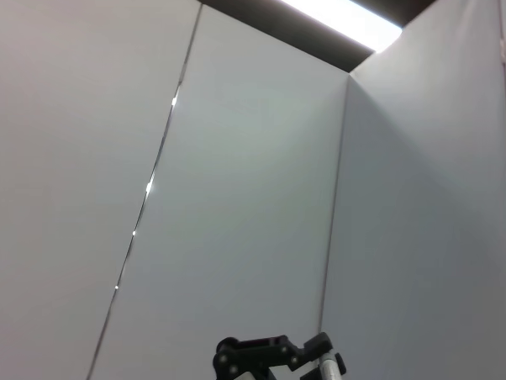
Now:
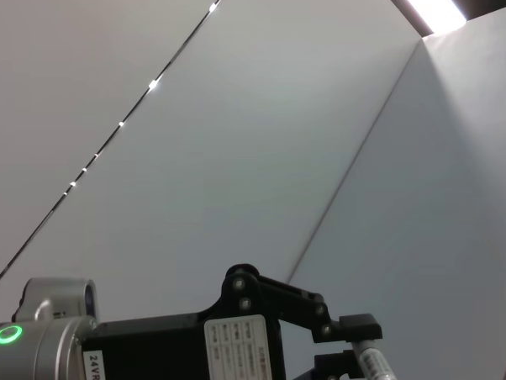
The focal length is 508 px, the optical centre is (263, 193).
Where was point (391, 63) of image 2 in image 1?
[331, 106]
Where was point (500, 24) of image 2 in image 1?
[407, 44]
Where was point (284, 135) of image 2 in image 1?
[265, 204]
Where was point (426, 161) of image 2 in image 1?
[392, 182]
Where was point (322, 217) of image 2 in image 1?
[325, 260]
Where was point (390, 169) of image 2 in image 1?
[365, 198]
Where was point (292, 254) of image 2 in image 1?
[312, 303]
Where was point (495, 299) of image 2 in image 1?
[488, 286]
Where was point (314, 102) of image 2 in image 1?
[279, 165]
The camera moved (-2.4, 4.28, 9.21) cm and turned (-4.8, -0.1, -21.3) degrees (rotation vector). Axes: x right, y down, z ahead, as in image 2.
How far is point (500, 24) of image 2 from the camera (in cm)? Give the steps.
Same point in image 1: (407, 44)
Lens distortion: small
With the camera's turn undone = (407, 44) rotated by (4.8, 0.1, 21.3) degrees = (465, 62)
Parallax in y = 62 - 24 = 38 px
Pixels from centre = 62 - 193 = -131 px
Depth = (focal length × move down - pixels from centre × move ahead) / parallax = (508 × 4.28 - (-131) × 9.21) / 38 = (2174.24 - (-1206.51)) / 38 = 3380.75 / 38 = 89.0 cm
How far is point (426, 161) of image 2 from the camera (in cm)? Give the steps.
Same point in image 1: (392, 182)
Lens distortion: small
With the camera's turn undone = (392, 182) rotated by (4.8, 0.1, 21.3) degrees = (396, 188)
Parallax in x = 396 - 426 = -30 px
Pixels from centre = 396 - 263 = 133 px
Depth = (focal length × move right - pixels from centre × move ahead) / parallax = (508 × (-2.4) - 133 × 9.21) / (-30) = (-1219.2 - 1224.93) / (-30) = -2444.13 / (-30) = 81.5 cm
